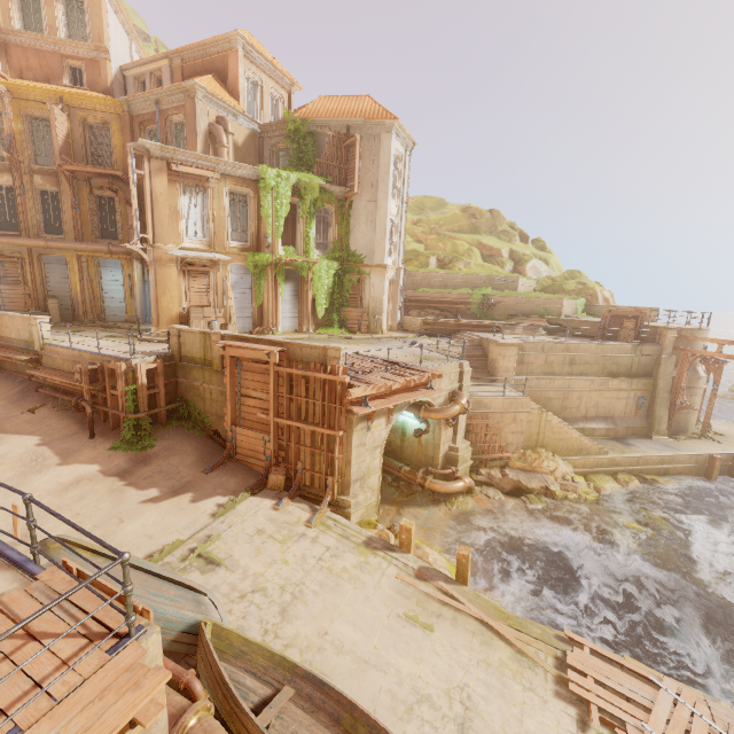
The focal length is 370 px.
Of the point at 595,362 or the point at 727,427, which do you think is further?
the point at 727,427

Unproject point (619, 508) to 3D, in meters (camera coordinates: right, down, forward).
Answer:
(13.16, 7.37, 19.09)

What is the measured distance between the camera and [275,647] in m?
8.00

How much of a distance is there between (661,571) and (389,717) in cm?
1326

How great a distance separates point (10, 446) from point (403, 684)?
14.9 meters

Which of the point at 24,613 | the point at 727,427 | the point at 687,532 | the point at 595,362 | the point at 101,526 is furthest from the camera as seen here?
the point at 727,427

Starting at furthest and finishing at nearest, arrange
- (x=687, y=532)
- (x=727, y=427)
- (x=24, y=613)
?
(x=727, y=427)
(x=687, y=532)
(x=24, y=613)

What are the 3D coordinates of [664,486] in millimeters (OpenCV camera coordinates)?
(16574, 6674, 20438)

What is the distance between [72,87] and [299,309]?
19.4m

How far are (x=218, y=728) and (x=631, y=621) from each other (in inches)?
544

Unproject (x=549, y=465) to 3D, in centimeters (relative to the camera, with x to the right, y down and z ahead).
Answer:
(956, 513, 1919)

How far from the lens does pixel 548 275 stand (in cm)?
3519

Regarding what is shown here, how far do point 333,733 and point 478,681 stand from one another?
3.49 meters

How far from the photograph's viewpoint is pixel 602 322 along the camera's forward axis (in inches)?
977

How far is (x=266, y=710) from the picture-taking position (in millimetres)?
6398

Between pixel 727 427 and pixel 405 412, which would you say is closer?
pixel 405 412

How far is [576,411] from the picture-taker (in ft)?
74.3

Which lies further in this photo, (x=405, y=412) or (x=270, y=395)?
(x=405, y=412)

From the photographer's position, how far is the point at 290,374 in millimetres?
13062

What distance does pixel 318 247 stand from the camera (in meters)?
29.8

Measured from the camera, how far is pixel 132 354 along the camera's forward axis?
13.8 metres

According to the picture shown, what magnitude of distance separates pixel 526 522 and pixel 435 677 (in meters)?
10.4

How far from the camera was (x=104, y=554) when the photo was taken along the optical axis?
8062 millimetres
